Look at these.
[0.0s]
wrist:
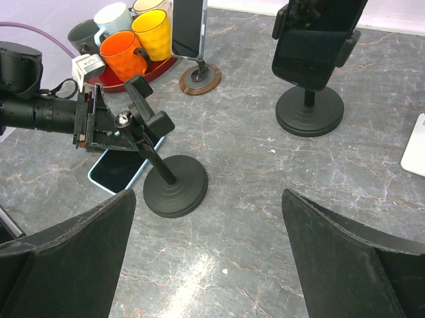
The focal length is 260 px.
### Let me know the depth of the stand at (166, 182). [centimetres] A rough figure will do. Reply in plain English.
42 cm from the camera.

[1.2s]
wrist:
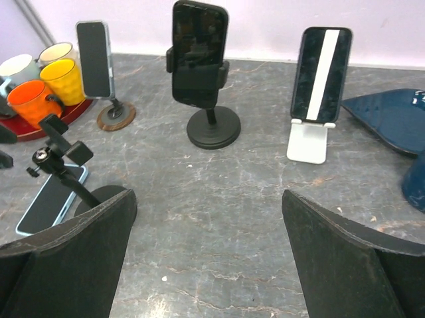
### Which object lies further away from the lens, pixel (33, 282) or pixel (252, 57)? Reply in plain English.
Farther: pixel (252, 57)

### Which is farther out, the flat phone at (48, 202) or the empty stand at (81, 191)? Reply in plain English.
Looks like the flat phone.

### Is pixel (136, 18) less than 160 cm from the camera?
Yes

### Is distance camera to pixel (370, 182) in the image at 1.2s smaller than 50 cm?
Yes

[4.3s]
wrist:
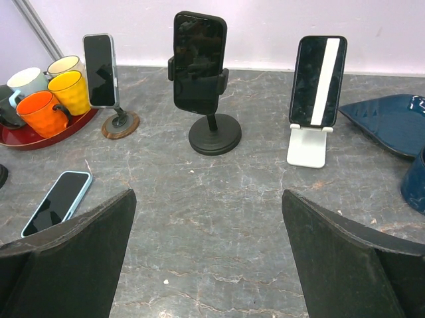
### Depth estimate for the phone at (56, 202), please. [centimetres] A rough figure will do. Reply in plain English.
It's 50 cm away.

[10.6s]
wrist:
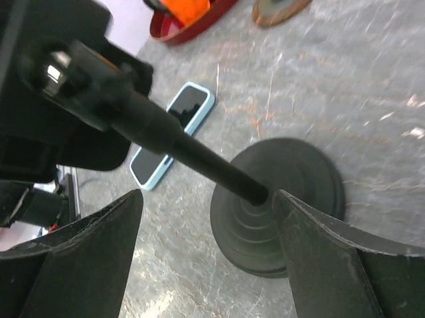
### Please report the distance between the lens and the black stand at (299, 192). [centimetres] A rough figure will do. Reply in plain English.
About 19 cm from the camera.

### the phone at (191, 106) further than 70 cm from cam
No

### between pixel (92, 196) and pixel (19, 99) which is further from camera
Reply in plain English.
Farther: pixel (92, 196)

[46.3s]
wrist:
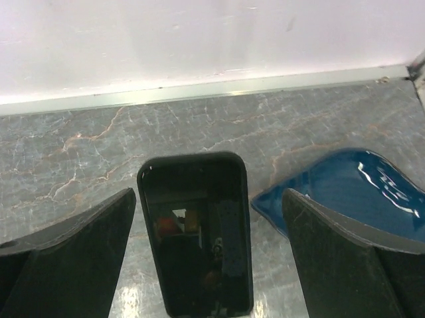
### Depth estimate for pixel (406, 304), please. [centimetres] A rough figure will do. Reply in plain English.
Roughly 6 cm.

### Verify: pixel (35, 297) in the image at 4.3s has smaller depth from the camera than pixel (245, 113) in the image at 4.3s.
Yes

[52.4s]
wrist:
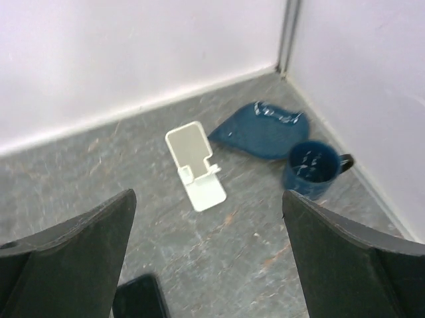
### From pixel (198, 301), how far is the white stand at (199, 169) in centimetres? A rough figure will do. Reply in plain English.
My estimate is 21 cm.

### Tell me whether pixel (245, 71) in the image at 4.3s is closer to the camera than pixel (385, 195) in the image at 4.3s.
No

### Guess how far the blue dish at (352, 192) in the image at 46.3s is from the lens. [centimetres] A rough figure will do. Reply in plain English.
About 30 cm.

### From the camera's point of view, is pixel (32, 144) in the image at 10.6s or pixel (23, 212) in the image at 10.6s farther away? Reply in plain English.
Pixel (23, 212) in the image at 10.6s sits farther back.

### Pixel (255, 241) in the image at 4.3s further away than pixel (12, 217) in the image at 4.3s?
No

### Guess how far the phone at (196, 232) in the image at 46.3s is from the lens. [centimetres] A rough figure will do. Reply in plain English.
I'd say 19 cm.

